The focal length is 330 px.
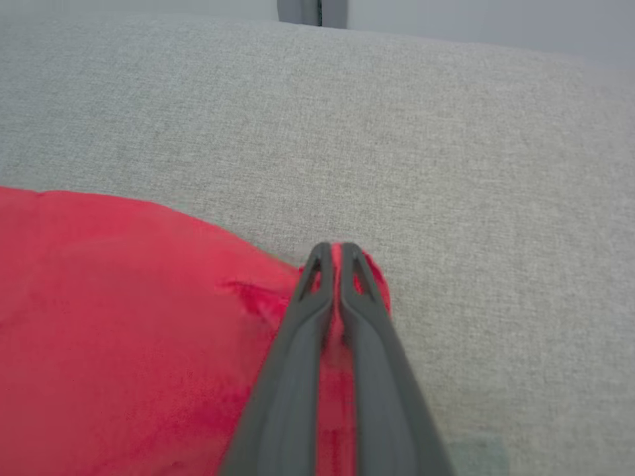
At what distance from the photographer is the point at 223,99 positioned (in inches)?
8.28

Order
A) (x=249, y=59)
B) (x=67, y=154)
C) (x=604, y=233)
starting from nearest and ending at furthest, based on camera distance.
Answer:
1. (x=604, y=233)
2. (x=67, y=154)
3. (x=249, y=59)

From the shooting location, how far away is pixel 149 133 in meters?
0.20

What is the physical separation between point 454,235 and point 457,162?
1.86 inches

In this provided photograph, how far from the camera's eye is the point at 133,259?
0.509 ft

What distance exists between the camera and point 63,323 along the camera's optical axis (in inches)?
5.93

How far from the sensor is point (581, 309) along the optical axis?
14.9 cm

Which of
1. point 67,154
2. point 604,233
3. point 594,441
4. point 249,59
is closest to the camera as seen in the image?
point 594,441

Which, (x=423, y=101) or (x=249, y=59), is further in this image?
(x=249, y=59)

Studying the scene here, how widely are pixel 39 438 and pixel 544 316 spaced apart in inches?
9.03

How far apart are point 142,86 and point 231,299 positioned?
0.17 meters

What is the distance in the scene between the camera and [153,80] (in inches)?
8.74

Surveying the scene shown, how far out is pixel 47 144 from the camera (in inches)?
7.90

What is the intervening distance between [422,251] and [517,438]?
0.09m

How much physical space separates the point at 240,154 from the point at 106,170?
76 millimetres

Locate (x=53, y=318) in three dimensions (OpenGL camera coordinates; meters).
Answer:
(-0.120, -0.037, -0.152)

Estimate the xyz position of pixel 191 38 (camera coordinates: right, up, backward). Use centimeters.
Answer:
(-9.5, 15.1, -24.6)

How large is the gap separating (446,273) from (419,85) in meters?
0.13

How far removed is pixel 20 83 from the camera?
0.750ft

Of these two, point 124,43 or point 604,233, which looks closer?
point 604,233

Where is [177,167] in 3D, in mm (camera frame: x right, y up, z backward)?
(-79, 40, -189)

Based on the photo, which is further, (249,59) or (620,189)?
(249,59)

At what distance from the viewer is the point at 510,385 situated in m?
0.14
